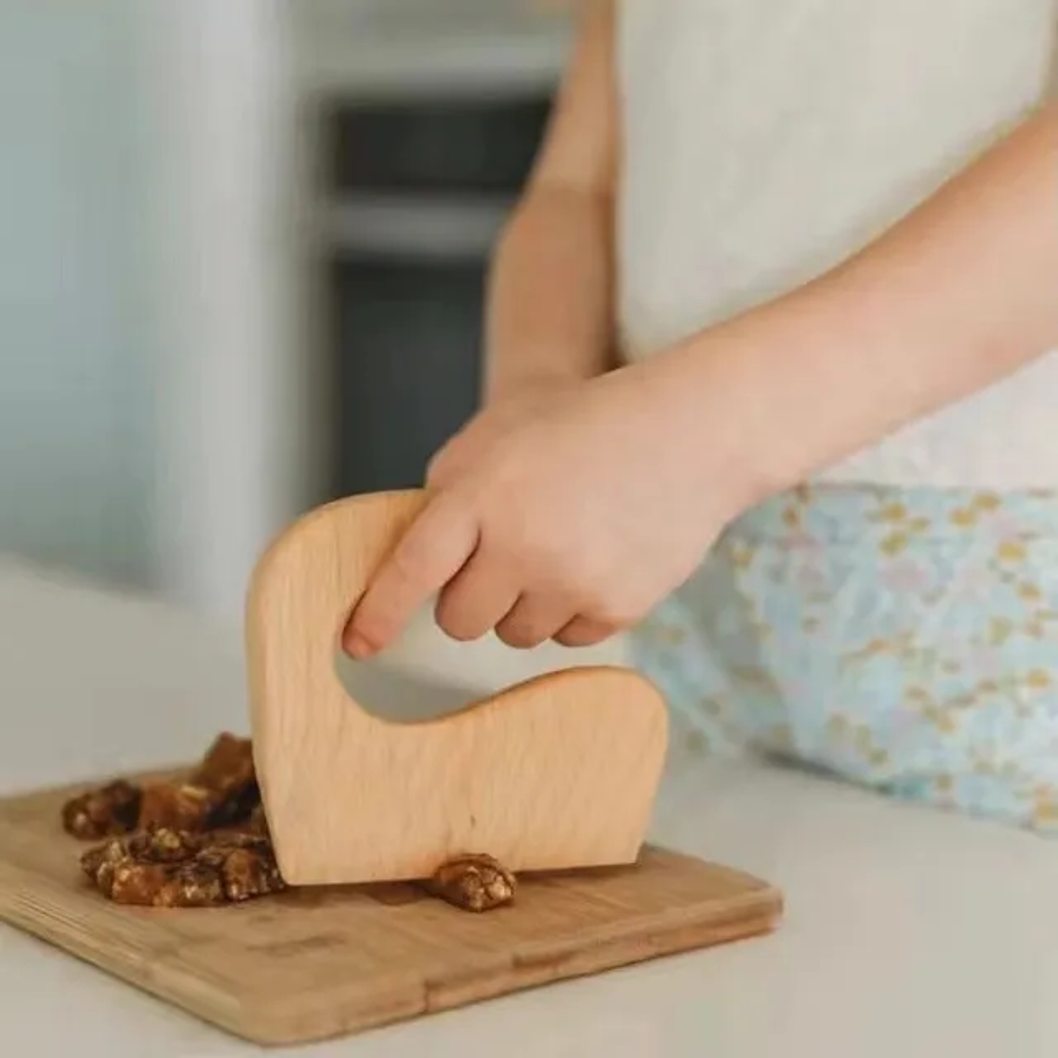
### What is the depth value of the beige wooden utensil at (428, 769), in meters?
0.918 m

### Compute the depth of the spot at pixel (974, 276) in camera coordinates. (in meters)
0.938 m

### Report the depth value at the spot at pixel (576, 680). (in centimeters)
93.2 cm

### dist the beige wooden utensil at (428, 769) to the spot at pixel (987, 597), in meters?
0.269 m

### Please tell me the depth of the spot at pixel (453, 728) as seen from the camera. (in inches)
36.2 in

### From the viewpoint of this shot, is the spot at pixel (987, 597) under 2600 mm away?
yes

